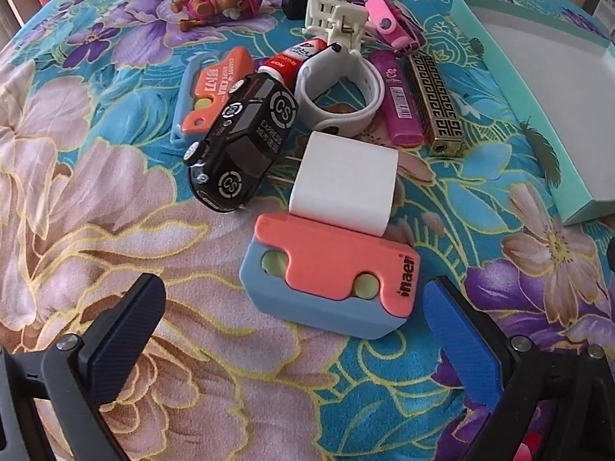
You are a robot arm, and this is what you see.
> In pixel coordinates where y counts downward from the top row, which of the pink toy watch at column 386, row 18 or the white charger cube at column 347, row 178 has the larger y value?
the white charger cube
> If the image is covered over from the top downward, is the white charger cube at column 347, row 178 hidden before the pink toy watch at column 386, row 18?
no
